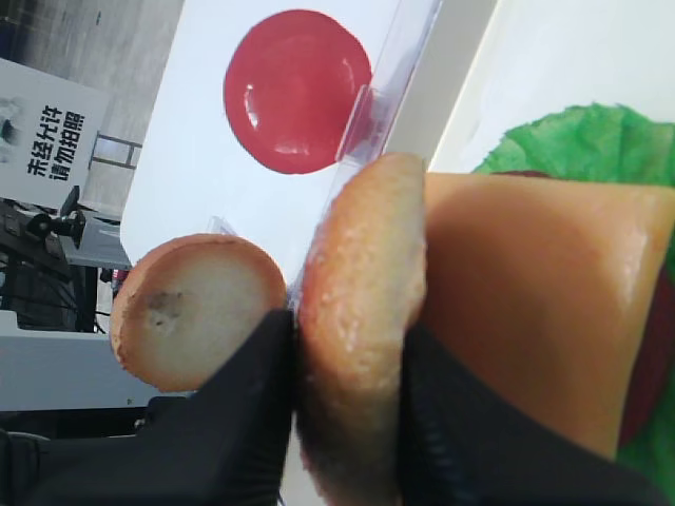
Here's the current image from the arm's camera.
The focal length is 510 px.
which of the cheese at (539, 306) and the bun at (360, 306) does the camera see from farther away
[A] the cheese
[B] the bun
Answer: [A]
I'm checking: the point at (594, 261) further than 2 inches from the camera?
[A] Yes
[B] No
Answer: [A]
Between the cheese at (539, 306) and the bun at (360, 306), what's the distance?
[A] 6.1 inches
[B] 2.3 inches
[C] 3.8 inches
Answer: [B]
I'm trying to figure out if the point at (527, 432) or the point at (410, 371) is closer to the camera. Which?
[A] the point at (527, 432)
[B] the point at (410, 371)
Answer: [A]
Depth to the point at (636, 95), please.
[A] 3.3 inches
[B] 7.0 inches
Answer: [B]
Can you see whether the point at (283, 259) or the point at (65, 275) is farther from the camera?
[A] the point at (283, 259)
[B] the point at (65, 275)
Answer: [B]
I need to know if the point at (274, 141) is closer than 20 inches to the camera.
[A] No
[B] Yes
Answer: [B]
